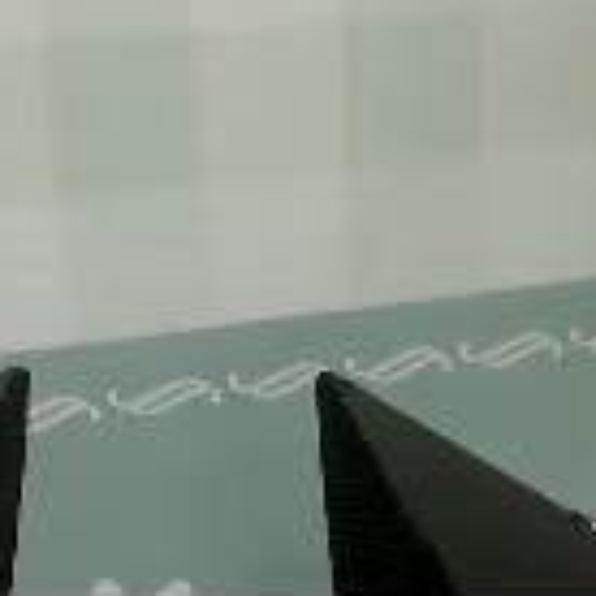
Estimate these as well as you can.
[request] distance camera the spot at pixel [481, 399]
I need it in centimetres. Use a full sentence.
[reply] The spot at pixel [481, 399] sits 31.6 centimetres from the camera.
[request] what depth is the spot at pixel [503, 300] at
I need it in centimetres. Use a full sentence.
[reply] The estimated depth of the spot at pixel [503, 300] from the camera is 30.8 centimetres.
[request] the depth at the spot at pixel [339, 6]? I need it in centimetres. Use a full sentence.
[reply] Measured from the camera, the spot at pixel [339, 6] is 26.7 centimetres away.
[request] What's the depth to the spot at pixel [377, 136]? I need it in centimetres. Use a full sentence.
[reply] The z-distance from the camera to the spot at pixel [377, 136] is 28.1 centimetres.
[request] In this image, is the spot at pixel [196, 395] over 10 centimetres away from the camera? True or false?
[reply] True.
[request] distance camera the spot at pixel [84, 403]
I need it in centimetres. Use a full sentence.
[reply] The camera depth at the spot at pixel [84, 403] is 28.4 centimetres.
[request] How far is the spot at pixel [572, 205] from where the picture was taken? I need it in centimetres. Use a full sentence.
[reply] Seen from the camera, the spot at pixel [572, 205] lies at a depth of 30.4 centimetres.
